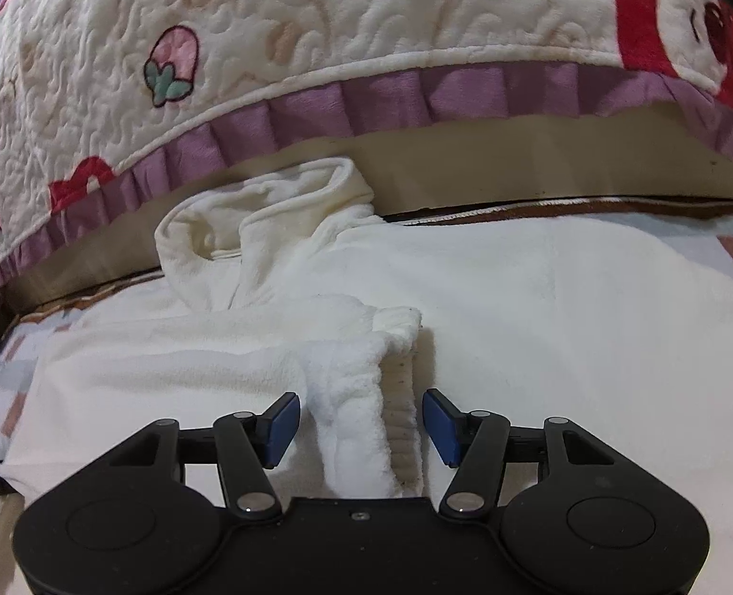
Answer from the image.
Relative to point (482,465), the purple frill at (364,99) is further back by 16 cm.
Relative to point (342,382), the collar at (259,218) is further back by 15 cm.
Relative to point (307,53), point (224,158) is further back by 6 cm.
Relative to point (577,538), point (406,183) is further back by 24 cm.
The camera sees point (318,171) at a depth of 27 cm.
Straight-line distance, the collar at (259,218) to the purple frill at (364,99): 12 cm.
